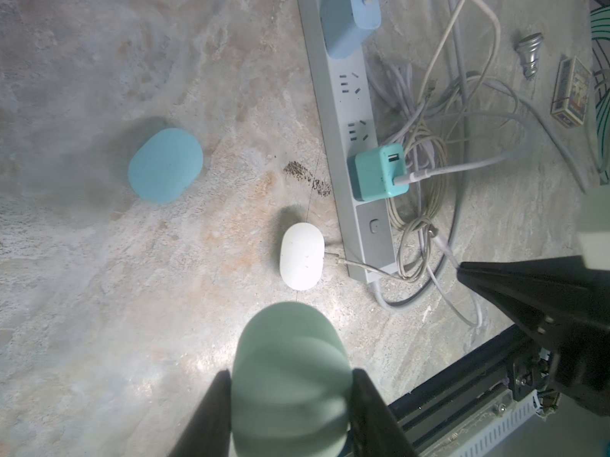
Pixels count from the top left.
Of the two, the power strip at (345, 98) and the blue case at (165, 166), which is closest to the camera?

The blue case.

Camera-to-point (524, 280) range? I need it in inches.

7.9 inches.

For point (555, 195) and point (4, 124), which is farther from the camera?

Point (555, 195).

